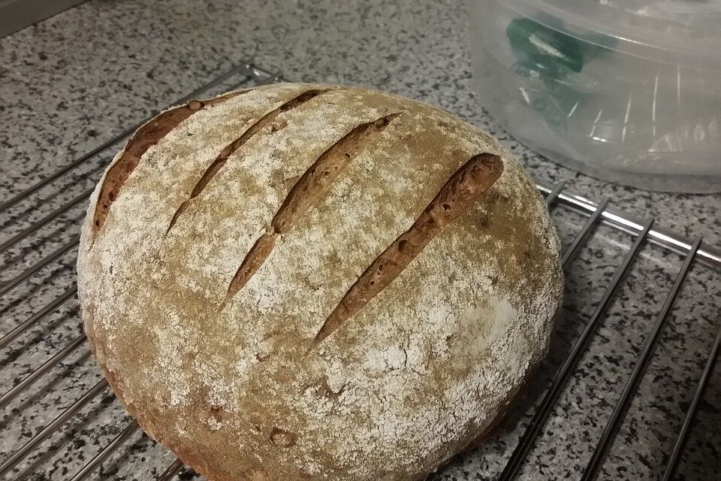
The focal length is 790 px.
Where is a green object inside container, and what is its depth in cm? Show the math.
Location: (547, 49)
Edges: (505, 32), (583, 63)
Span in pixels = sqrt((583 - 505)^2 + (63 - 32)^2) = 84 px
Physical span: about 5.0 cm
Depth = focal length * physical span / span in pixels = 790 * 5.0 / 84 = 47.0 cm
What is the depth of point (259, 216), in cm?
33.3
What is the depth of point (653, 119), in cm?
46.5
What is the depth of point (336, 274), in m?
0.323
